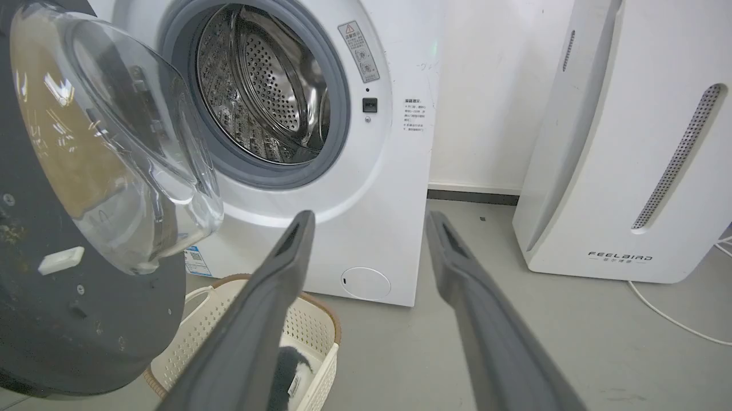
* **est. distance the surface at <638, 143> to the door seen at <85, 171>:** 76.4 cm
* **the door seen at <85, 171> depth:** 19.3 cm
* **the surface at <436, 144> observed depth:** 92.9 cm
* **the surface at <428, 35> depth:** 34.4 cm
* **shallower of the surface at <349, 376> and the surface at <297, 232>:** the surface at <297, 232>
